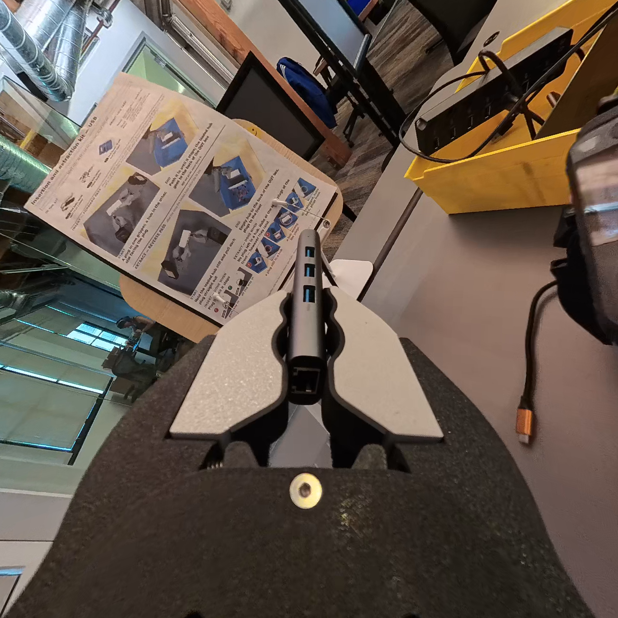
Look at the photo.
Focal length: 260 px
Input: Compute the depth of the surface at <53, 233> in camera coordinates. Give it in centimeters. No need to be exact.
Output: 500 cm
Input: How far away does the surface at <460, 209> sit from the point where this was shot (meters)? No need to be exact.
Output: 0.39 m
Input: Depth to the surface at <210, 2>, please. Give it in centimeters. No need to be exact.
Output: 212 cm
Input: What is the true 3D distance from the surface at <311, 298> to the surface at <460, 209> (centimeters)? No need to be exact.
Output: 39 cm
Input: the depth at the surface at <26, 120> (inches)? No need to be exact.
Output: 92 in
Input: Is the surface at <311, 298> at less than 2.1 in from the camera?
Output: Nope
